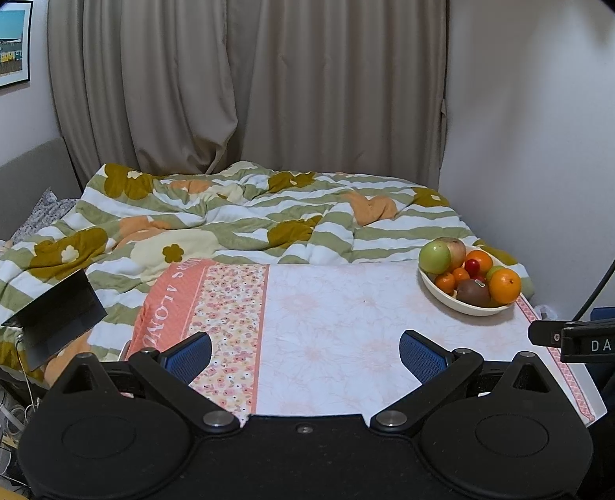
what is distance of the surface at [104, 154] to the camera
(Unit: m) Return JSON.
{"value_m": 1.30}

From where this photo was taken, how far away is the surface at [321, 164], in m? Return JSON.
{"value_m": 1.59}

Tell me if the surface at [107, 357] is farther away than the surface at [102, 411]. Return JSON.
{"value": true}

